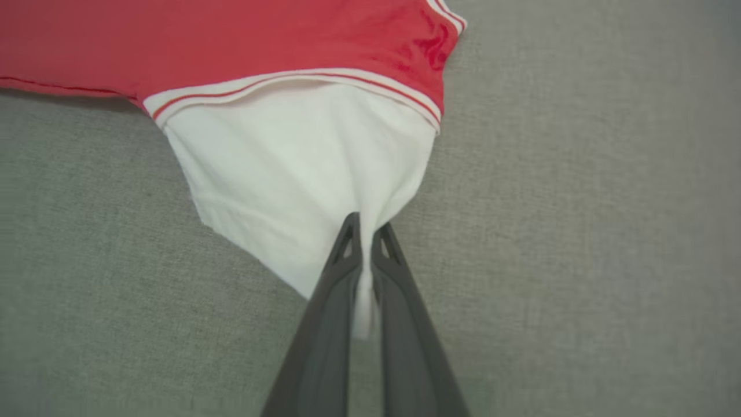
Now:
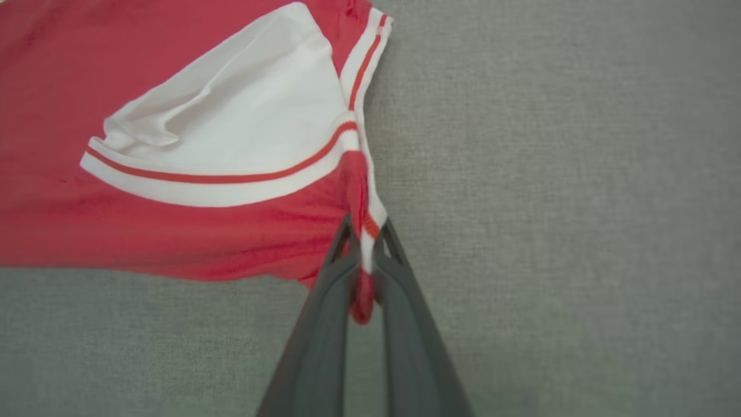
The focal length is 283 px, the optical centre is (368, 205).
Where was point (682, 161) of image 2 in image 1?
[673, 253]
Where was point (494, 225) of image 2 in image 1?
[498, 275]
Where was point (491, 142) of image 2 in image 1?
[510, 196]
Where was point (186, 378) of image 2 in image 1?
[168, 362]
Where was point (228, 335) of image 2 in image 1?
[221, 327]
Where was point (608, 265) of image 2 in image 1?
[590, 334]
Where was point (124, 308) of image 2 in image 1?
[116, 278]
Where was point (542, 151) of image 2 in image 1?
[555, 215]
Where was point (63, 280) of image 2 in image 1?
[55, 235]
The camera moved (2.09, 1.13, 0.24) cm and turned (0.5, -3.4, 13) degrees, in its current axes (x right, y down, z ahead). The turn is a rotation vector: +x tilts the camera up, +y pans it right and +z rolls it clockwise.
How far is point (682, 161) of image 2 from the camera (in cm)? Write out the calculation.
In image 1: (673, 253)
Lens distortion: too large to triangulate
Estimated depth: about 14.6 cm
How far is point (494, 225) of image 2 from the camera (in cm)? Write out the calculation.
In image 1: (498, 275)
Lens distortion: small
Without the rotation = (498, 275) rotated by (-0.5, 3.4, -13) degrees = (532, 246)
Parallax in x = 532 - 494 = 38 px
Pixels from centre = 532 - 368 = 164 px
Depth = (focal length * move right - pixels from centre * move ahead) / parallax = (283 * 2.09 - 164 * 0.24) / 38 = (591.47 - 39.36) / 38 = 552.11 / 38 = 14.5 cm
